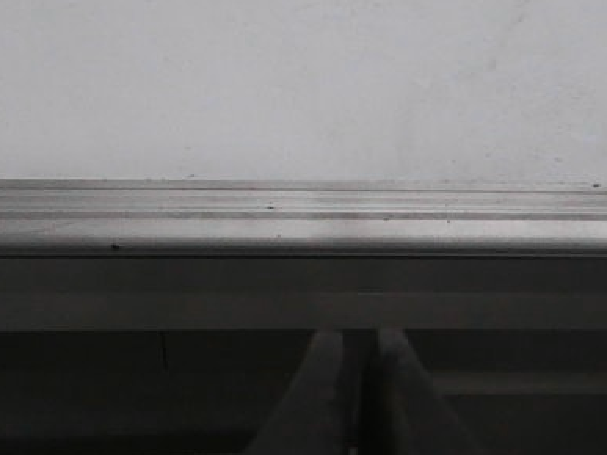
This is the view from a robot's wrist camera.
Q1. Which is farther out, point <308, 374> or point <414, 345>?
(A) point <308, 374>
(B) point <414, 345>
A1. B

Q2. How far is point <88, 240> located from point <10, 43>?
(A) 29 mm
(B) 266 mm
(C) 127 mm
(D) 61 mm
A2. D

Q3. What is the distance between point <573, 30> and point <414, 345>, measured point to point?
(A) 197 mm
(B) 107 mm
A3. B

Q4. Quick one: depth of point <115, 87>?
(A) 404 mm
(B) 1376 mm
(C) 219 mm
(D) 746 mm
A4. C

